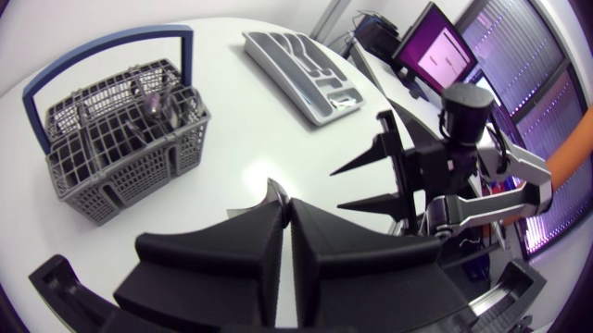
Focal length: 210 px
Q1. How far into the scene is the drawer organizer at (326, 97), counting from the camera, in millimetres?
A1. 538 millimetres.

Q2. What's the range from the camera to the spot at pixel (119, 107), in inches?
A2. 7.6 inches.

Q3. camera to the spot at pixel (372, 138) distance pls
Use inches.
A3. 23.6 inches.

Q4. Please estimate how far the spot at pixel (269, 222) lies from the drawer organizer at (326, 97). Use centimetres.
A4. 50.8 centimetres.

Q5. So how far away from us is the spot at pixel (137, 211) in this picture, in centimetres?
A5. 24.3 centimetres.

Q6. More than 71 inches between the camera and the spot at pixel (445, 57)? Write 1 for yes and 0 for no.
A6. 0

